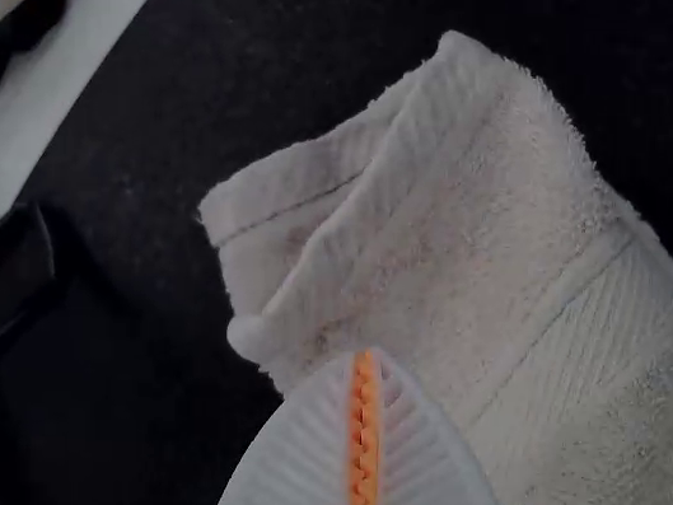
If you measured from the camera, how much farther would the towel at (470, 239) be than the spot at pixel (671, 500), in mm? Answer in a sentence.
Seen from the camera, the towel at (470, 239) lies further off than the spot at pixel (671, 500) by about 54 millimetres.
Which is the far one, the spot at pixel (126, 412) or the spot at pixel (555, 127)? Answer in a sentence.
Depth comparison of the spot at pixel (126, 412) and the spot at pixel (555, 127): the farther is the spot at pixel (126, 412).
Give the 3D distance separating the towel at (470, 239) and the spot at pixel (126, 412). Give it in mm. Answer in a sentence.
In the real scene, the towel at (470, 239) and the spot at pixel (126, 412) are separated by 197 millimetres, point to point.
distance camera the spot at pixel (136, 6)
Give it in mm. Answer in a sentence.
The estimated depth of the spot at pixel (136, 6) from the camera is 465 millimetres.
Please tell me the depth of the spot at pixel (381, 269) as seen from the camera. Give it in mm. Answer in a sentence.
The camera depth at the spot at pixel (381, 269) is 201 millimetres.
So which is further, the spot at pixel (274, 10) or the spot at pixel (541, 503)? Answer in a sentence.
Of the spot at pixel (274, 10) and the spot at pixel (541, 503), the camera is farther from the spot at pixel (274, 10).
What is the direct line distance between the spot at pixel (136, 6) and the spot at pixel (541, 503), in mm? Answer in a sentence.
The direct distance between the spot at pixel (136, 6) and the spot at pixel (541, 503) works out to 437 millimetres.
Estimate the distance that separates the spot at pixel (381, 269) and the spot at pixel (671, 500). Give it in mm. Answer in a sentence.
The distance of the spot at pixel (381, 269) from the spot at pixel (671, 500) is about 106 millimetres.
